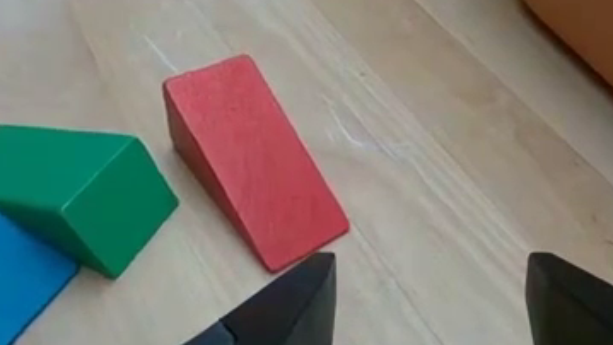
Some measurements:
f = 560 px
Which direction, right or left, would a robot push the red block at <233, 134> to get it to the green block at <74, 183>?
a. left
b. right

a

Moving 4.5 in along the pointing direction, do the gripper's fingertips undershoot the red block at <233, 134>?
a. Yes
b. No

b

